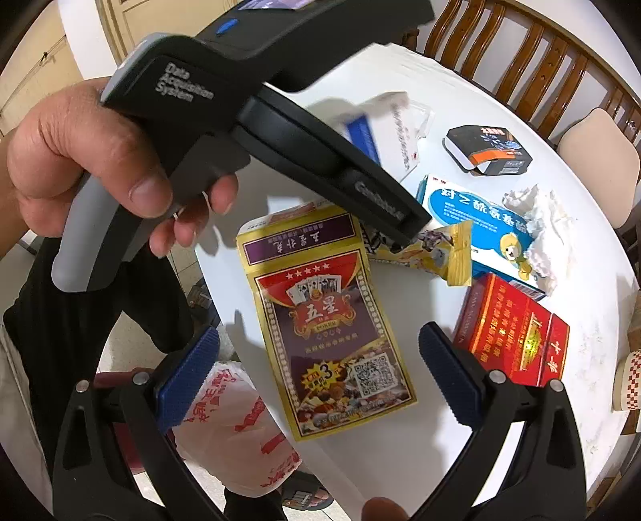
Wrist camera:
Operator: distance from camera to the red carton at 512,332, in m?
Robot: It's about 0.103 m away.
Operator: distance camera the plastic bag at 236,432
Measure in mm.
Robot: 473 mm, roughly.
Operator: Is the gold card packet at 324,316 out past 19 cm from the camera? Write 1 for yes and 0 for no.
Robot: 0
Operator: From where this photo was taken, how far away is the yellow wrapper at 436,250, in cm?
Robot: Depth: 10.9 cm.
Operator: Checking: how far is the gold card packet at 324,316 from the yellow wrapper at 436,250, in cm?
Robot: The distance is about 6.2 cm.
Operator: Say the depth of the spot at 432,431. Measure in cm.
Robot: It's 10.2 cm away.
